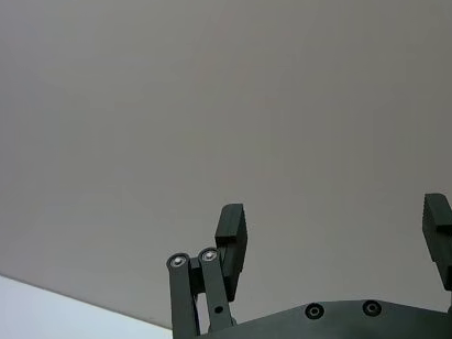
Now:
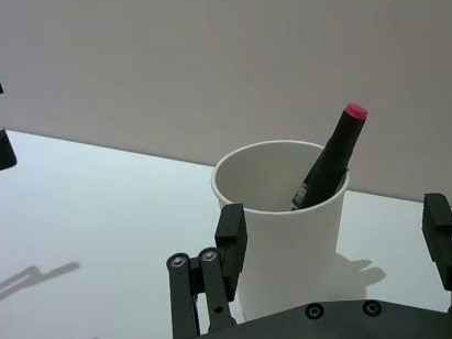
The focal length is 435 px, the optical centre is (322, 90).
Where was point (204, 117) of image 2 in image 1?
[267, 302]
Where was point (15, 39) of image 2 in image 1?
[85, 205]
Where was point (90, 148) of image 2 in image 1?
[149, 330]
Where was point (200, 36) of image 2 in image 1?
[258, 209]
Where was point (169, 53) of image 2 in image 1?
hidden
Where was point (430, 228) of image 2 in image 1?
on the gripper
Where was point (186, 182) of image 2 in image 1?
out of view
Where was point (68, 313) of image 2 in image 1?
out of view
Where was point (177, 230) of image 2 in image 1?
out of view
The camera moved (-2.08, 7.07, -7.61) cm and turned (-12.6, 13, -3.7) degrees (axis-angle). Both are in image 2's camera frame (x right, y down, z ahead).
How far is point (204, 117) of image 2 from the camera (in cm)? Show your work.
Match in image 1: (267, 302)
Lens distortion: small
Without the rotation = (267, 302) rotated by (12.6, -13, 3.7) degrees = (160, 195)
Parallax in y = 195 - 117 = 78 px
Pixels from centre = 195 - 90 = 105 px
Depth = (focal length * move down - pixels from centre * move ahead) / parallax = (435 * 7.07 - 105 * (-7.61)) / 78 = (3075.45 - (-799.05)) / 78 = 3874.5 / 78 = 49.7 cm
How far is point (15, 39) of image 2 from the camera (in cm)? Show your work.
Match in image 1: (85, 205)
Lens distortion: small
Without the rotation = (85, 205) rotated by (12.6, -13, 3.7) degrees = (-58, 96)
Parallax in x = -58 - 15 = -73 px
Pixels from centre = -58 - 322 = -380 px
Depth = (focal length * move right - pixels from centre * move ahead) / parallax = (435 * (-2.08) - (-380) * (-7.61)) / (-73) = (-904.8 - 2891.8) / (-73) = -3796.6 / (-73) = 52.0 cm
